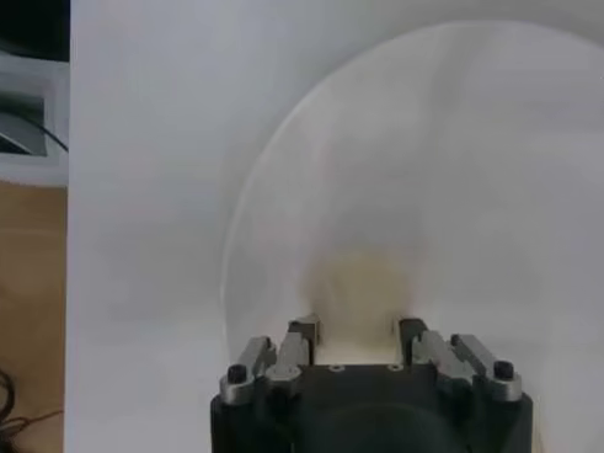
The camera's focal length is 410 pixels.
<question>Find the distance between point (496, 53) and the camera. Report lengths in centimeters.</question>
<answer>22.2</answer>
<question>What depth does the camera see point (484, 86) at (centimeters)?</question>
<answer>22.9</answer>
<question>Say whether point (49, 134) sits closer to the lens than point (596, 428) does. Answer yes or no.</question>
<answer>No</answer>
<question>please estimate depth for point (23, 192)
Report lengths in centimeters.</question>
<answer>100.7</answer>
